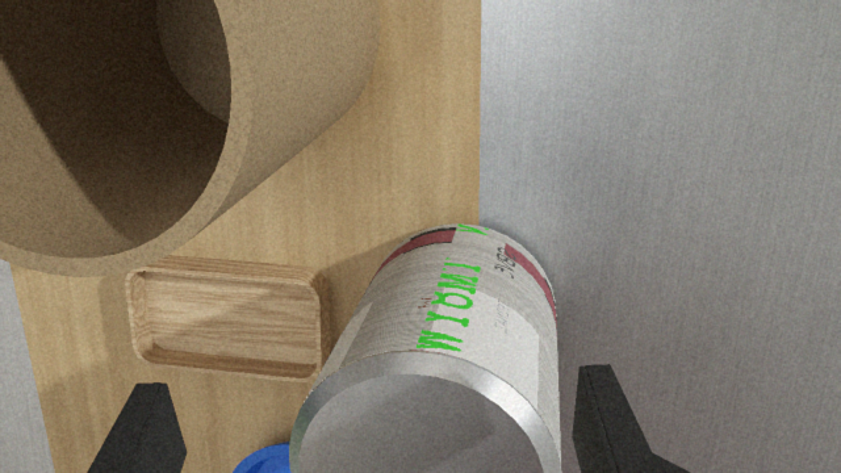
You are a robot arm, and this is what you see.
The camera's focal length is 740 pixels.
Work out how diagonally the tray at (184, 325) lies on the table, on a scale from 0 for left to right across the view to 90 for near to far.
approximately 1°
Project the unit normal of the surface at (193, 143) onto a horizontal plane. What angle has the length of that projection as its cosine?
approximately 1°
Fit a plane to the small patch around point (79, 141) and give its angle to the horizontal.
approximately 89°
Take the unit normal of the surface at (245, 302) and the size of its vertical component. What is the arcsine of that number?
approximately 90°
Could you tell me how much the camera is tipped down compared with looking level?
approximately 68°
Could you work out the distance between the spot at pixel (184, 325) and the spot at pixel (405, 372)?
approximately 7 inches
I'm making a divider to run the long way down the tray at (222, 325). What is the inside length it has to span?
approximately 3 inches
